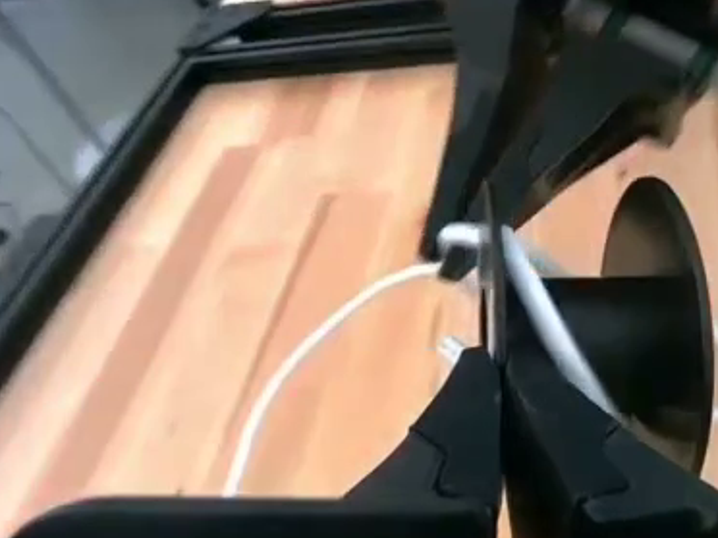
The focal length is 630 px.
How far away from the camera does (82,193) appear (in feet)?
1.354

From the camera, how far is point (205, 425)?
29.7 cm

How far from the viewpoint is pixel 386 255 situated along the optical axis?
330 millimetres

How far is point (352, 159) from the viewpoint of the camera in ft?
1.279

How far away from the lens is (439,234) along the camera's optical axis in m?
0.175

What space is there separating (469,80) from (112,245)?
0.299 metres

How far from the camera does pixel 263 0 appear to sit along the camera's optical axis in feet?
1.669

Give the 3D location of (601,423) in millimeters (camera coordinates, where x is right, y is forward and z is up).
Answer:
(29, 72, -19)

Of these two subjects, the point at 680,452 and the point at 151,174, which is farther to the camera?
the point at 151,174

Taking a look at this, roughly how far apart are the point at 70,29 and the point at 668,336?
2909 mm

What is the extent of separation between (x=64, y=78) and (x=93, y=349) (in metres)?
2.278

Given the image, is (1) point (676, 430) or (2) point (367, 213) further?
(2) point (367, 213)

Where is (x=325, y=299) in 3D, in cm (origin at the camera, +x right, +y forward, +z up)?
(-1.6, 32.3, -1.6)

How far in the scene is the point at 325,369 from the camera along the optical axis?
296 mm

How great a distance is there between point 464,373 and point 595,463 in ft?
0.102

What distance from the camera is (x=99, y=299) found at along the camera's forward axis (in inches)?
14.78
